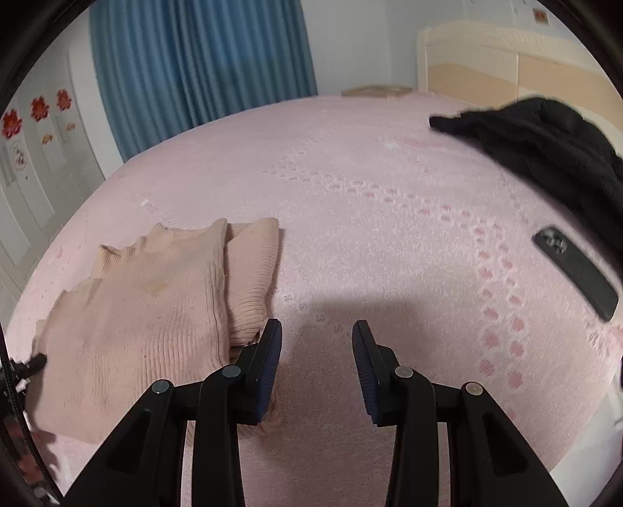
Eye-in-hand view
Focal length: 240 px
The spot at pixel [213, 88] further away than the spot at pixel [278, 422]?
Yes.

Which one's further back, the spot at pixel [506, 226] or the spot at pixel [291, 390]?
The spot at pixel [506, 226] lies farther out.

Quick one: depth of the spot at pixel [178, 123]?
65.8 inches or so.

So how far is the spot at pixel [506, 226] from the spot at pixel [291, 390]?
Roughly 12.6 inches in a straight line.

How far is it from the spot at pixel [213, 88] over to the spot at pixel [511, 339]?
They're about 91.8 inches apart.

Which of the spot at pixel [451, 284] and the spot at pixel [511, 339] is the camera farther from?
The spot at pixel [451, 284] is deeper.

